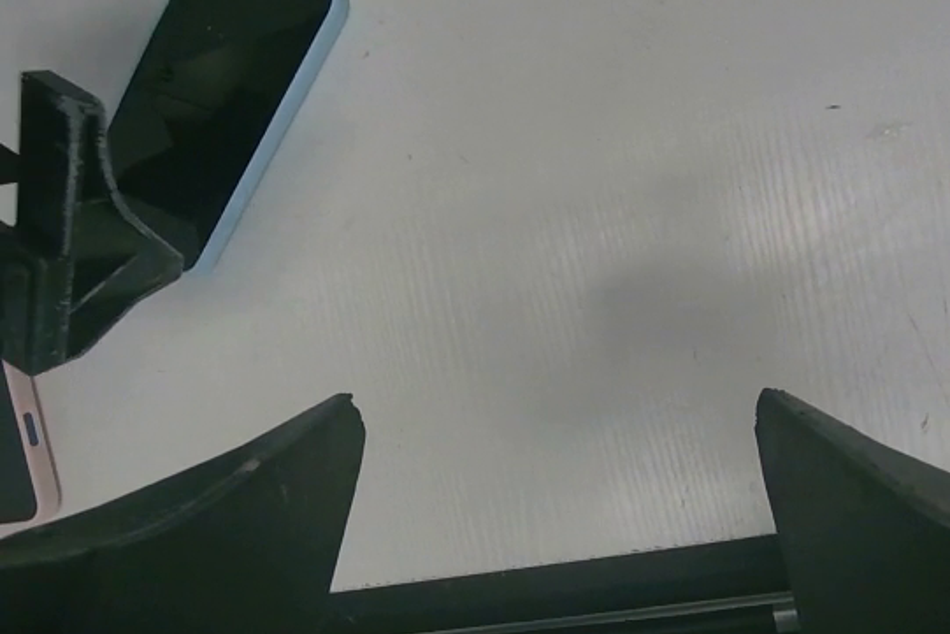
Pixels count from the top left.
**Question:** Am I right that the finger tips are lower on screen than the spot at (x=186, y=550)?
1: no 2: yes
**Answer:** 1

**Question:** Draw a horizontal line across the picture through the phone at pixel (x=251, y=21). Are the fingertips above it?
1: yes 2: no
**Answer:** 2

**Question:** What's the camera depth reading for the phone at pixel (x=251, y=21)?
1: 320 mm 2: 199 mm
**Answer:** 1

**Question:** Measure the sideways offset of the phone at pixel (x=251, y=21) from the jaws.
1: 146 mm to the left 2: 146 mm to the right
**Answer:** 1

